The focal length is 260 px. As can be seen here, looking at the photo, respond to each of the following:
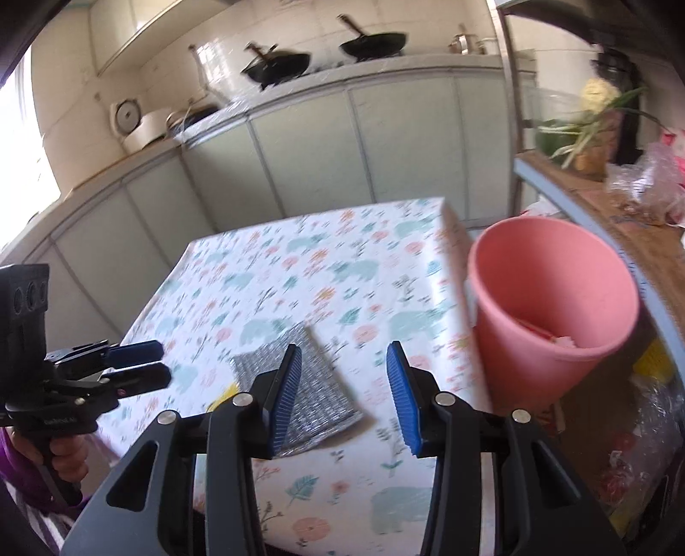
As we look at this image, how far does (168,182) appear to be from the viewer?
2.845 ft

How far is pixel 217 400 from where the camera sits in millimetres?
219

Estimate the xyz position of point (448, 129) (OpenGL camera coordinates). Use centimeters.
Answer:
(39.0, 57.1, -81.2)

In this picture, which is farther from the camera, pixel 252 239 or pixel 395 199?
pixel 395 199

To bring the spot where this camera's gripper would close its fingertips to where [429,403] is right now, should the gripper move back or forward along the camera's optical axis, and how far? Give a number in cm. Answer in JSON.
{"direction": "back", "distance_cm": 5.3}

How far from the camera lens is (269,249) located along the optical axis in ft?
1.357

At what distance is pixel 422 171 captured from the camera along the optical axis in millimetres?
940

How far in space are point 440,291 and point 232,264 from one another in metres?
0.326

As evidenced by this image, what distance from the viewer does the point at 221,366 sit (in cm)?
25.4

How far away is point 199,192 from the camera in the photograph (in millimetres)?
1048

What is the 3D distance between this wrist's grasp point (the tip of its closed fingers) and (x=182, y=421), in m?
0.084

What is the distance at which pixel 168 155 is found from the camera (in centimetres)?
84.7

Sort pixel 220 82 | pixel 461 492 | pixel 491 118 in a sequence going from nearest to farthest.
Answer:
1. pixel 461 492
2. pixel 491 118
3. pixel 220 82

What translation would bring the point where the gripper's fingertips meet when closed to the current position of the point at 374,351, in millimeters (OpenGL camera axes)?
(26, -24, -99)

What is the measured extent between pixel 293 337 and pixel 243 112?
968 mm

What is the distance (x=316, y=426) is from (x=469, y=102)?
1062 mm

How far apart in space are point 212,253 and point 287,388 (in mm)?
454

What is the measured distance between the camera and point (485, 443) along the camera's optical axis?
62 mm

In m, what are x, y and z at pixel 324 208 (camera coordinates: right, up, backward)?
(-0.081, 0.316, -1.088)

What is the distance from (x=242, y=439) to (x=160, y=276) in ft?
3.296

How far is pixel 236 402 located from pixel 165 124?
1464 millimetres

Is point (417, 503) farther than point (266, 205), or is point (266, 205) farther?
point (266, 205)

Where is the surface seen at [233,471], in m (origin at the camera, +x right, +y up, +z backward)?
(-0.027, -0.046, -0.048)

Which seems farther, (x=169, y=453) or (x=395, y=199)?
(x=395, y=199)

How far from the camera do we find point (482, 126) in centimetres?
77.6

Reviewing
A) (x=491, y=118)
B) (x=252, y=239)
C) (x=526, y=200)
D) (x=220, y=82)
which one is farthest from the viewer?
(x=220, y=82)

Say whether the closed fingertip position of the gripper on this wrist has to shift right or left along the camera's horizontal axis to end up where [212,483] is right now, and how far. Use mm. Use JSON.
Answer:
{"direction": "left", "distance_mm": 32}
